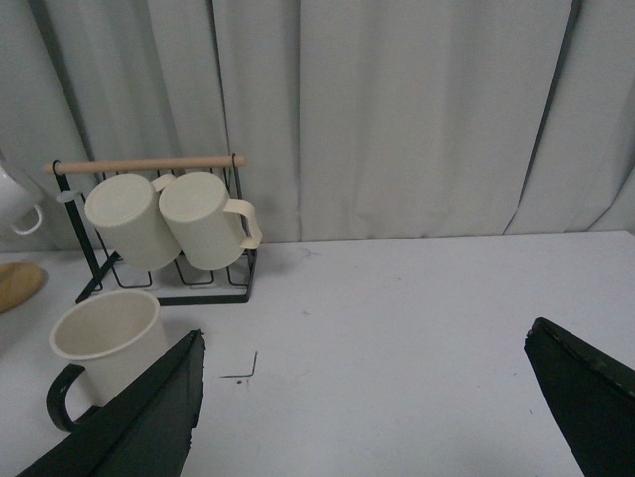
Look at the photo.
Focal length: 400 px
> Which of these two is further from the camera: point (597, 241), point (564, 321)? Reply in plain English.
Comparing point (597, 241) with point (564, 321), the object at greater depth is point (597, 241).
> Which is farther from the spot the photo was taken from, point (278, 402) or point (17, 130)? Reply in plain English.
When point (278, 402) and point (17, 130) are compared by camera distance, the farther is point (17, 130).
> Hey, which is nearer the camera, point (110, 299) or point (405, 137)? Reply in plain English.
Between point (405, 137) and point (110, 299), the nearer to the camera turns out to be point (110, 299).
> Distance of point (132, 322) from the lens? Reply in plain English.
Looking through the camera, point (132, 322) is about 41 cm away.
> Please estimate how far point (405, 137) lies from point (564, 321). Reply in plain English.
The real-world distance between point (405, 137) and point (564, 321) is approximately 31 cm.
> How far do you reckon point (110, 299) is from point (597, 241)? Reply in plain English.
The estimated distance from point (597, 241) to point (110, 299) is 70 cm.
